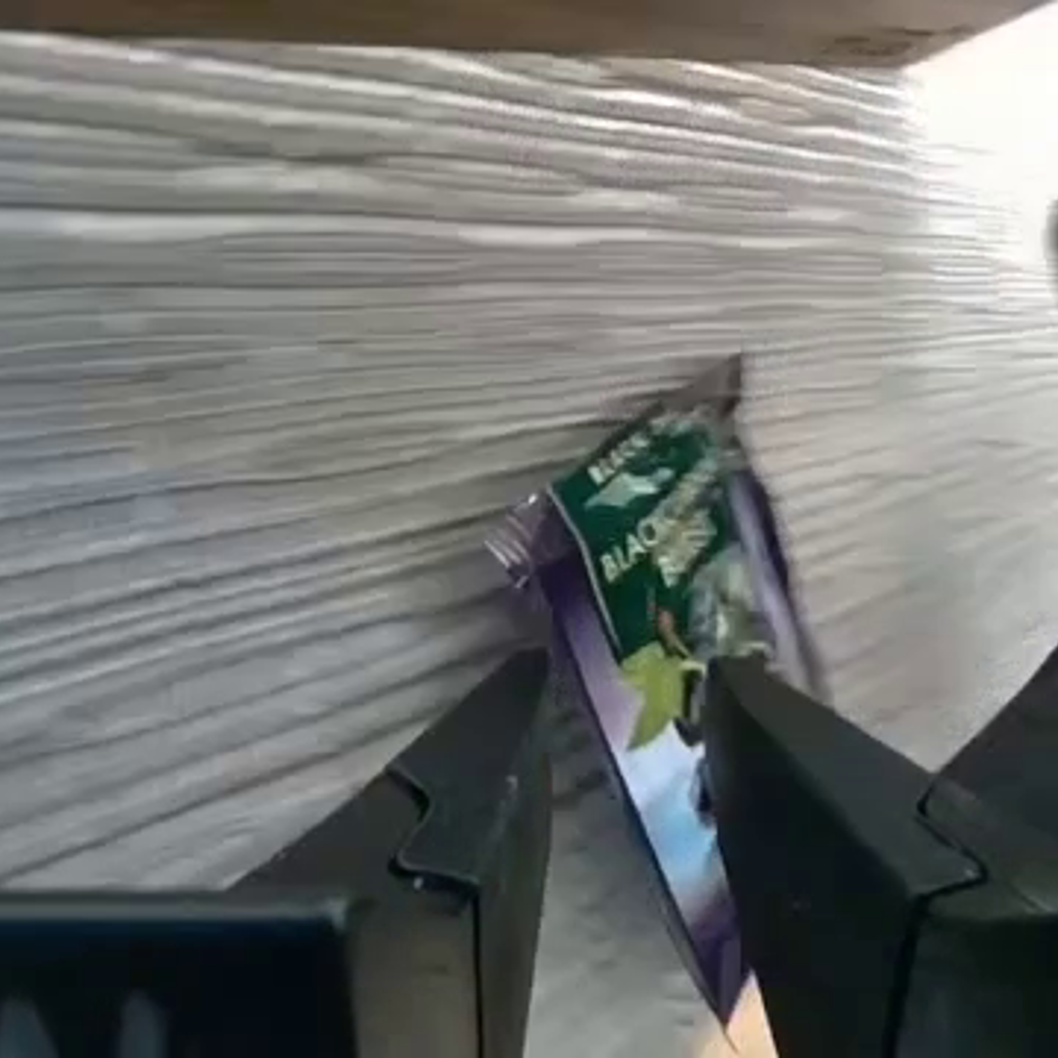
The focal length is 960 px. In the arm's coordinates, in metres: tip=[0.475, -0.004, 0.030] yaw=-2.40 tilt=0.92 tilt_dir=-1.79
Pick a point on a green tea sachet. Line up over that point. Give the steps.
Green tea sachet: pixel (659, 574)
Going straight down, the gripper lands at: (588, 702)
Error right in the image ≈ 0.014 m
Error up in the image ≈ 0.017 m
Image right, in the arm's axes = (cos(yaw), sin(yaw)) = (cos(-2.40), sin(-2.40)) = (-0.737, -0.675)
Image up, in the arm's axes = (-sin(yaw), cos(yaw)) = (0.675, -0.737)
Move = error right × image right + error up × image up = 0.014 × (-0.737, -0.675) + 0.017 × (0.675, -0.737) = (0.001, -0.022) m
New position = tip + move = (0.475, -0.004) + (0.001, -0.022) = (0.476, -0.026) m
Distance to move = √(0.001² + (-0.022)²) = 0.022 m
Lined up before moving (within 0.02 m)? 0.022 ≥ 0.02, so no
